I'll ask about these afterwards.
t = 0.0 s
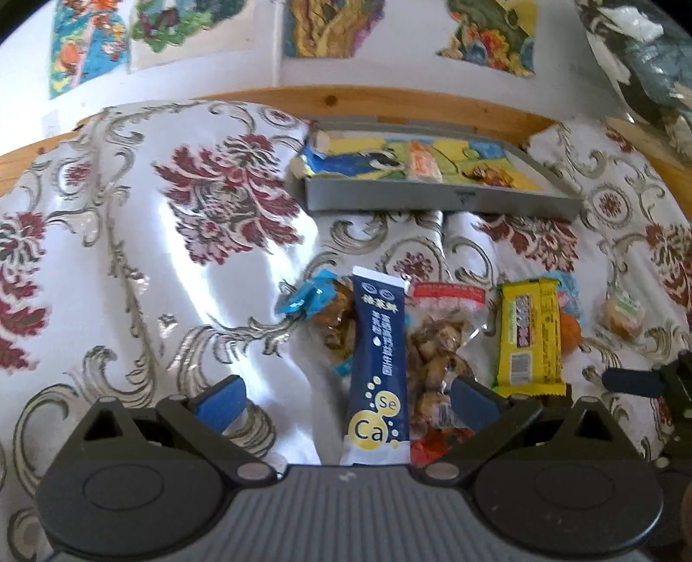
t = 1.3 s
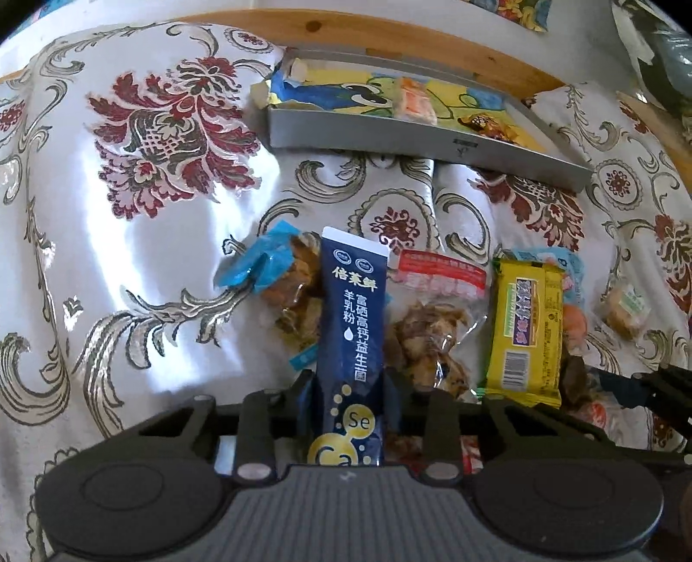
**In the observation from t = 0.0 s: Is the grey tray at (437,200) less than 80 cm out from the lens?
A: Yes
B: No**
A: Yes

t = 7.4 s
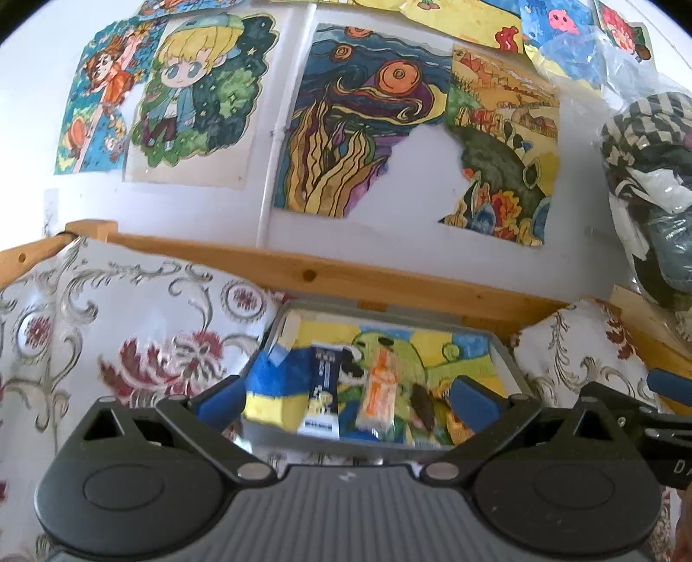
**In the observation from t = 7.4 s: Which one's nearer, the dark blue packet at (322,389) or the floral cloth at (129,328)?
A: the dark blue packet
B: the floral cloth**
B: the floral cloth

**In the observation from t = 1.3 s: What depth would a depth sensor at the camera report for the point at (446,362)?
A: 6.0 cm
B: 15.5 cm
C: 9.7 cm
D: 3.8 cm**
B: 15.5 cm

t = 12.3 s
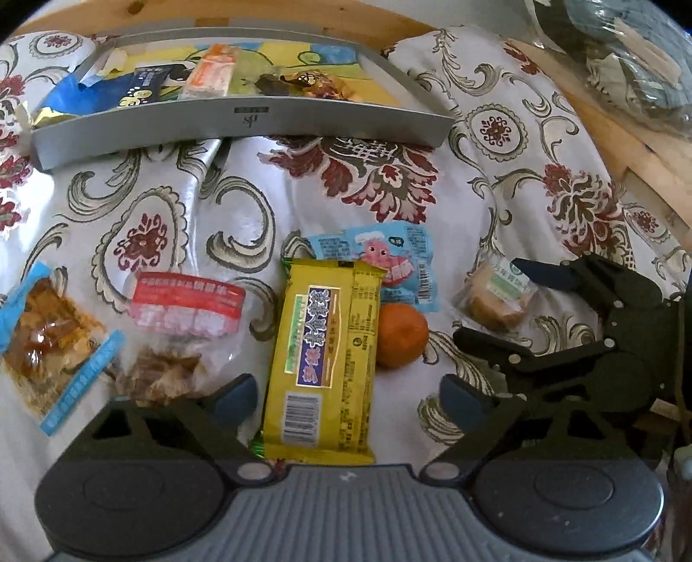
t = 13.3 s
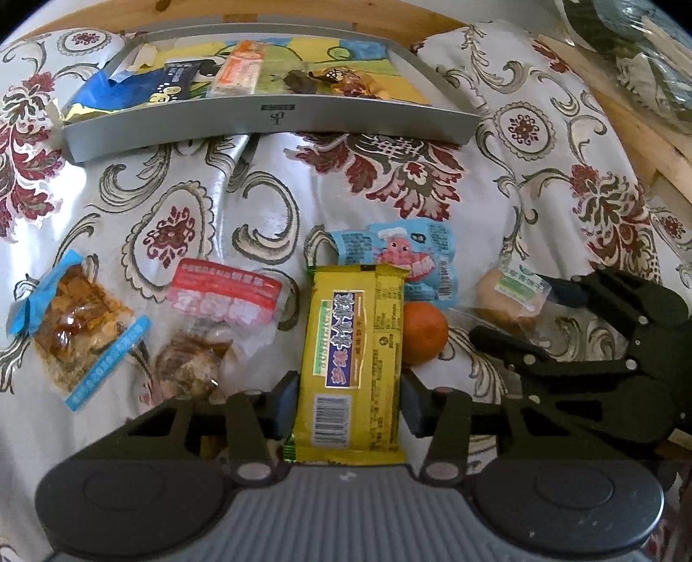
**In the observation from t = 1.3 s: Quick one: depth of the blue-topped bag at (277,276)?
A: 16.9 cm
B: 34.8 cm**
A: 16.9 cm

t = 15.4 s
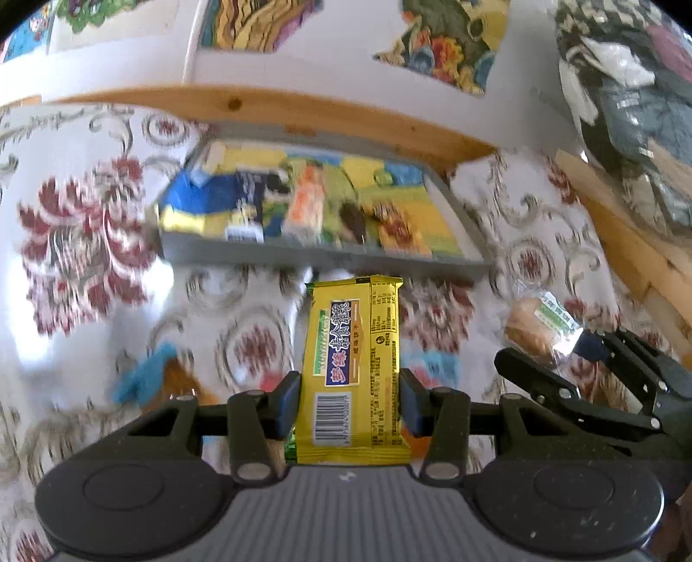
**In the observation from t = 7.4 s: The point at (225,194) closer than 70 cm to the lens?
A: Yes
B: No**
A: Yes

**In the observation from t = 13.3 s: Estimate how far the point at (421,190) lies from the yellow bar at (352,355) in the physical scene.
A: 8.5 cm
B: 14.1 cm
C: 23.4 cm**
B: 14.1 cm

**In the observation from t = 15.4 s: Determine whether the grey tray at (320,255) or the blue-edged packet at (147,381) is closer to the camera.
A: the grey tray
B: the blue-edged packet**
B: the blue-edged packet

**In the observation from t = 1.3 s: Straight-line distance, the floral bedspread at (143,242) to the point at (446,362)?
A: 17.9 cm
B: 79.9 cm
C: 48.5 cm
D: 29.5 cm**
A: 17.9 cm

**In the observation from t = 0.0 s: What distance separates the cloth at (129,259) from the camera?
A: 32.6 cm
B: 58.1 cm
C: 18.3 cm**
C: 18.3 cm

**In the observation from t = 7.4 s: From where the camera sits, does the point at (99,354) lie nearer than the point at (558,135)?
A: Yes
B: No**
A: Yes

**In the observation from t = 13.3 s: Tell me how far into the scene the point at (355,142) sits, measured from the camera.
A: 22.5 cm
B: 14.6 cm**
A: 22.5 cm

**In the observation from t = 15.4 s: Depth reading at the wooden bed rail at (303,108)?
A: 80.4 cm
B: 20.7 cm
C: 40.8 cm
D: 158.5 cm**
C: 40.8 cm

